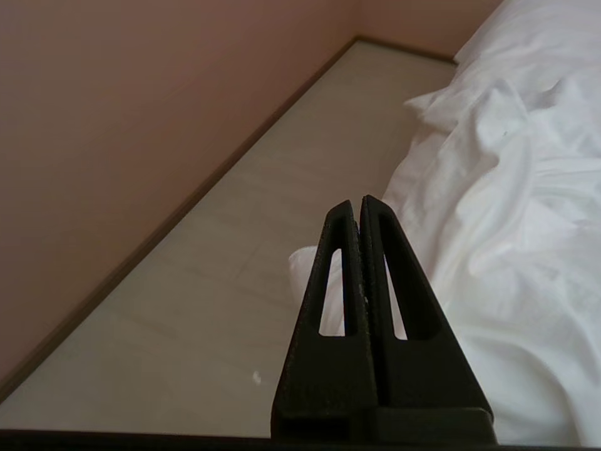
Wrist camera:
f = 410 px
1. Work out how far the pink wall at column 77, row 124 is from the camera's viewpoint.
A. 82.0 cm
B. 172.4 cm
A
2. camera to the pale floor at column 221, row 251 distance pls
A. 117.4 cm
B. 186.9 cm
A
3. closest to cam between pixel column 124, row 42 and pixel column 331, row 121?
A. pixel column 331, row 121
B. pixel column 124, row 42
B
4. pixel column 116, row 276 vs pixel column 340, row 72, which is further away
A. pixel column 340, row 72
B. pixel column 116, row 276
A
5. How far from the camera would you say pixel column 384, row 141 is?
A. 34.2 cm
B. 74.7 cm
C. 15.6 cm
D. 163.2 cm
D
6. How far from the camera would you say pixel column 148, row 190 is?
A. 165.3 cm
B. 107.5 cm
B
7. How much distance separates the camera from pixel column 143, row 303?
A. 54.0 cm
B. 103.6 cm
B
